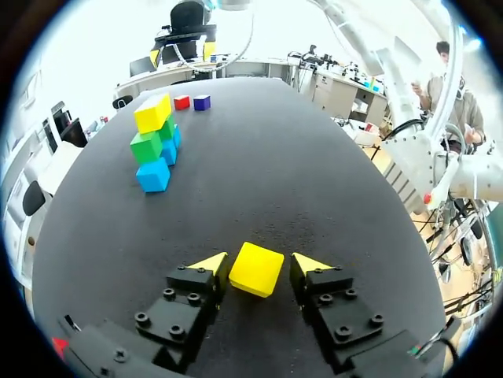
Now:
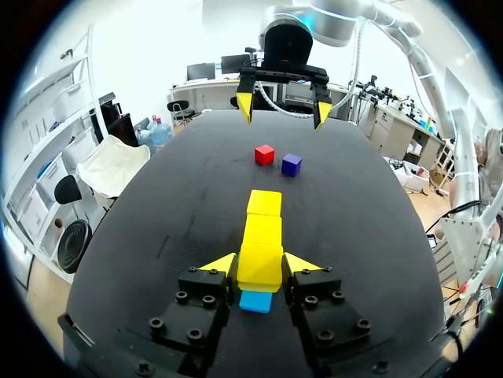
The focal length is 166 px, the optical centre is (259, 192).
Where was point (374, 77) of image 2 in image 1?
[313, 46]
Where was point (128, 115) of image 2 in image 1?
[77, 119]
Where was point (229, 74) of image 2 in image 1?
[170, 63]
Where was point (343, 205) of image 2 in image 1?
[247, 119]
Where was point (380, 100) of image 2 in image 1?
[319, 66]
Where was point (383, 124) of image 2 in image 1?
[324, 87]
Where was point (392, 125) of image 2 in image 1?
[332, 86]
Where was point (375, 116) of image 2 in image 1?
[315, 82]
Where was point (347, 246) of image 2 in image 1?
[248, 139]
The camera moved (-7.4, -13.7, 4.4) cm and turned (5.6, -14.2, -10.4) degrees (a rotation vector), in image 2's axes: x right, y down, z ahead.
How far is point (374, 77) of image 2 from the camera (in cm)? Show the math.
Match in image 1: (313, 46)
Lens distortion: too large to triangulate
Depth ≈ 137.2 cm
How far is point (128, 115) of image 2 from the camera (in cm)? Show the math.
Match in image 1: (77, 119)
Lens distortion: too large to triangulate
Depth ≈ 114.7 cm
